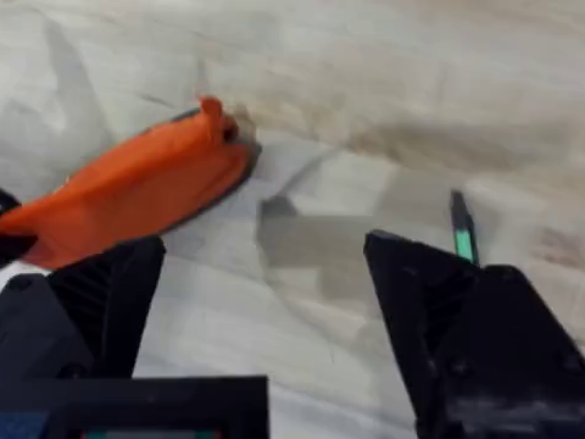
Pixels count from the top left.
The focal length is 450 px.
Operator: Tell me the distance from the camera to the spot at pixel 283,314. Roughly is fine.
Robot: about 41 cm
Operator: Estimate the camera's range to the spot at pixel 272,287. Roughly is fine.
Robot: about 41 cm
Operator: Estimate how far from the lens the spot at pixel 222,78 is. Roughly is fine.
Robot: about 40 cm
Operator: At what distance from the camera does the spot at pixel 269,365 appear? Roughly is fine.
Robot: about 42 cm
